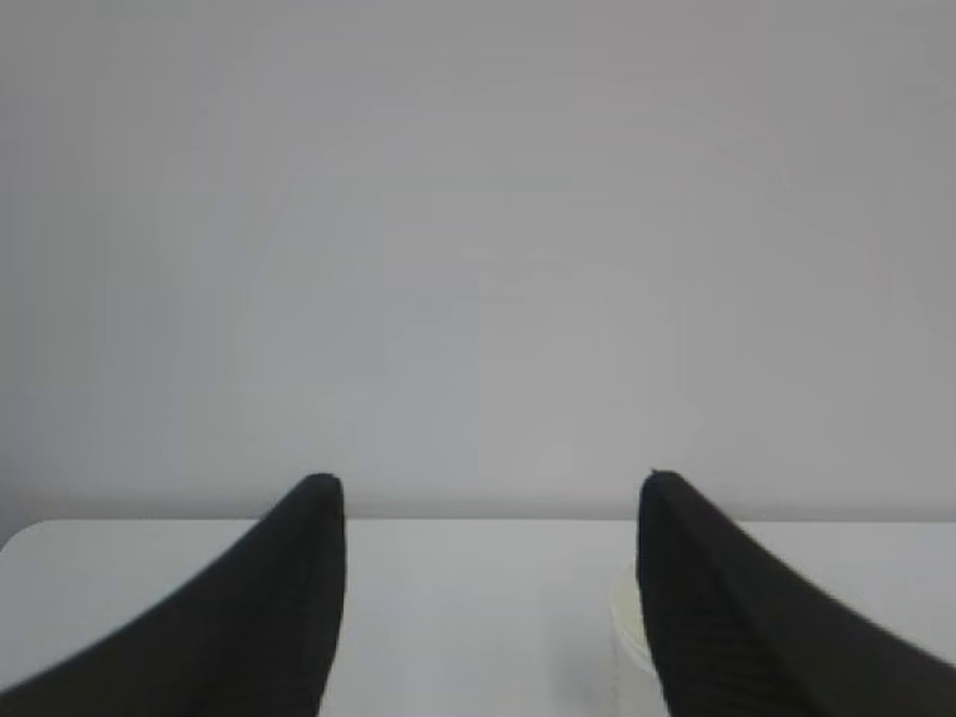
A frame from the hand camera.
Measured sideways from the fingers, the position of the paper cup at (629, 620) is 80 millimetres to the right.
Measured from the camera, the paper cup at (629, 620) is 413 millimetres away.
